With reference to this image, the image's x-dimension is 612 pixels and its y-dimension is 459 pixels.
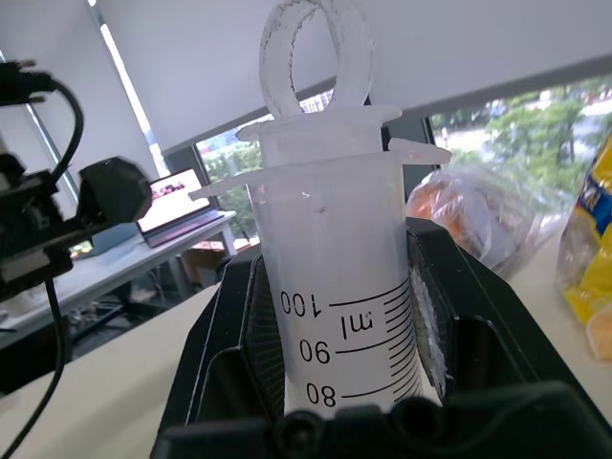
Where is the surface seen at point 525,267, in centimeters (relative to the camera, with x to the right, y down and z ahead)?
(23.3, 4.0, 38.9)

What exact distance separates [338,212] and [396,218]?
14mm

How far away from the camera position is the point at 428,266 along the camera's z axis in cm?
7.3

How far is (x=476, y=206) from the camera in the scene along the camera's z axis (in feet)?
1.339

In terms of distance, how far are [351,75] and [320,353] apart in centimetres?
5.7

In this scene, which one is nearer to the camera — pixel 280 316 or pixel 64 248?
pixel 280 316

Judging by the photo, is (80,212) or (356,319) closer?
(356,319)

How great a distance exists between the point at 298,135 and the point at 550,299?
1.166 feet

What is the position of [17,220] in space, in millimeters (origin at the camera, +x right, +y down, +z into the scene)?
(-136, -4, 179)

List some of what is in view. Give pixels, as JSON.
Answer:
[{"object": "plunger ring", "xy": [315, 53]}]

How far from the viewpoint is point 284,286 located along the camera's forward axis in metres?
0.079

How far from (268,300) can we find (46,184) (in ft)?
0.534

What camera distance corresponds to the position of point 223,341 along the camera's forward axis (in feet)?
0.204

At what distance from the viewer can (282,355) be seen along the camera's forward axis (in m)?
0.084

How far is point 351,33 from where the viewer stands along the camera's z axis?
0.070 meters

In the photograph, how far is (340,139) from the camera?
0.243ft

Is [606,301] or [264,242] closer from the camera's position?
[264,242]

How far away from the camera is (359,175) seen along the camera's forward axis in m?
0.073
